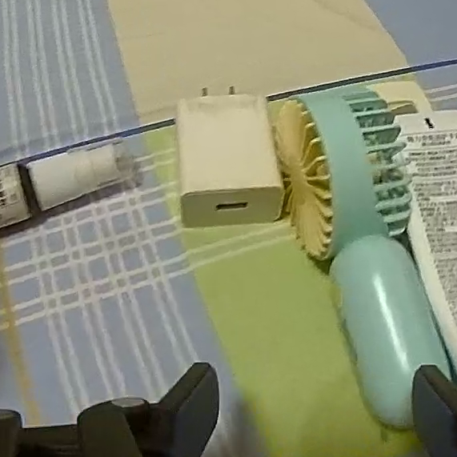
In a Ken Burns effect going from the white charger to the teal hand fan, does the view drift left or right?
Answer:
Right
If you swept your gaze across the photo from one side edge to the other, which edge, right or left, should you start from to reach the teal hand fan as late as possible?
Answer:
Left
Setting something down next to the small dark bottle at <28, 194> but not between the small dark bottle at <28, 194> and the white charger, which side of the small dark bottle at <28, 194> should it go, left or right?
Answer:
Left
